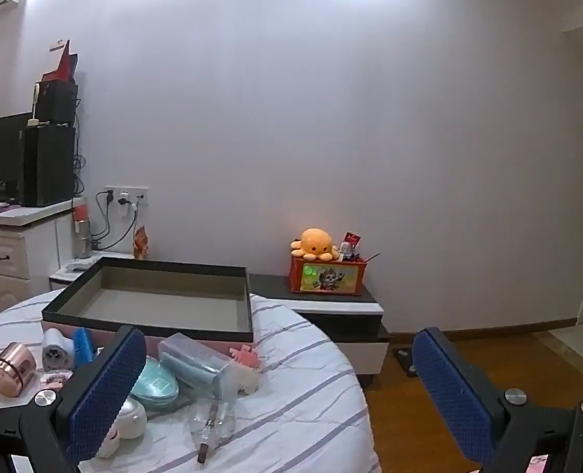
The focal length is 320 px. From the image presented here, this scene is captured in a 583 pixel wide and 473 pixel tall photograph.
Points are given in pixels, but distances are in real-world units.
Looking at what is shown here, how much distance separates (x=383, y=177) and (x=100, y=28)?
1.718m

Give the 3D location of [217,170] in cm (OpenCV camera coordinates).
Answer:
(-34.8, -31.5, 146.5)

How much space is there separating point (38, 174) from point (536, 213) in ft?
9.360

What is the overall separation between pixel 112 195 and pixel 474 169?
77.66 inches

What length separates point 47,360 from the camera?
269 mm

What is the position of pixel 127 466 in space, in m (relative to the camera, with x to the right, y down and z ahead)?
(-0.138, 0.197, 0.194)

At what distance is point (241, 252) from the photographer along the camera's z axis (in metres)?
1.563

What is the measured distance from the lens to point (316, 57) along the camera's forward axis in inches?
54.73

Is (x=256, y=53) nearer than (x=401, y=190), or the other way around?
(x=256, y=53)

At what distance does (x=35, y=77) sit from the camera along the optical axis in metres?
1.208

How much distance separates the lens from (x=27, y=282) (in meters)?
0.948

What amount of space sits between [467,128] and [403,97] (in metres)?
0.434

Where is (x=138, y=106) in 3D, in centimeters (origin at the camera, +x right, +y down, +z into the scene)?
(-74.3, -63.9, 134.6)

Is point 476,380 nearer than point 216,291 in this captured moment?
Yes

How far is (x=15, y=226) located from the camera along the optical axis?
900 mm

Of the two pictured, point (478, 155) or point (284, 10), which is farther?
point (478, 155)

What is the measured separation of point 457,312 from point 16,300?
2.371m

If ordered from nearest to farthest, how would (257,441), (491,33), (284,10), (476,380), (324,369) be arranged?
(476,380), (257,441), (324,369), (284,10), (491,33)

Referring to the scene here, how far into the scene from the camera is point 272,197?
1.523 meters

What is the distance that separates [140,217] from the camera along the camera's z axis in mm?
1464

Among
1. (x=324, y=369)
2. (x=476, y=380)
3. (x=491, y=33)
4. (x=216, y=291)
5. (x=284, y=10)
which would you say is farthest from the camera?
(x=491, y=33)

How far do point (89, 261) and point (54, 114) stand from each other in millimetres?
721

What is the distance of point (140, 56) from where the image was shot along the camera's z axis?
128.6 cm
